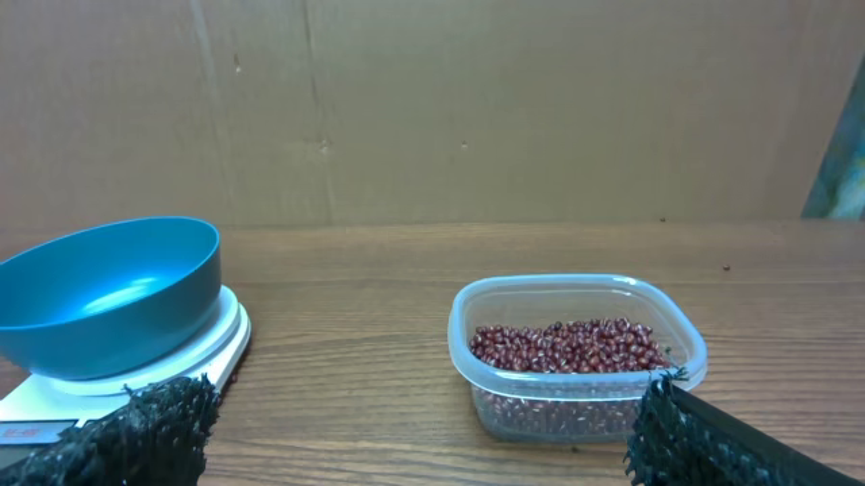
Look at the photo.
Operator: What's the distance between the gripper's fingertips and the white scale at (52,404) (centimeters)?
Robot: 35.7
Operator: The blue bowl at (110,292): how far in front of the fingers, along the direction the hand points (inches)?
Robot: 10.6
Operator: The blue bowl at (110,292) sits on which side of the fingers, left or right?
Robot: left
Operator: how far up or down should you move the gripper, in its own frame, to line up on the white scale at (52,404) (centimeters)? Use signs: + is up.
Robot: -16.6
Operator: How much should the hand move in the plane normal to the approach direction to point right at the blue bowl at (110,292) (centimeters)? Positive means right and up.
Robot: -29.4, -13.7
